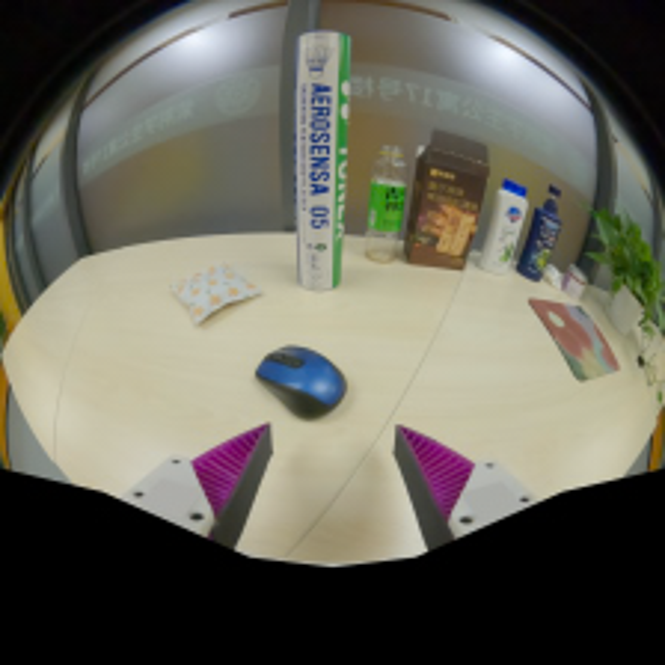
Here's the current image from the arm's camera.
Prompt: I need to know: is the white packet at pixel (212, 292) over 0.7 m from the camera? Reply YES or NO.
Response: NO.

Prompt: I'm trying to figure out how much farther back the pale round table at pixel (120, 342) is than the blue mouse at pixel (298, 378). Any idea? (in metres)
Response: 0.062 m.

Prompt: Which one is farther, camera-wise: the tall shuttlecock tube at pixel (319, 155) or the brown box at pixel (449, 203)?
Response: The brown box.

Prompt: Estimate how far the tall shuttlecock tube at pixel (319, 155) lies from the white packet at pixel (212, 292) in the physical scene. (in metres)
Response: 0.226 m.

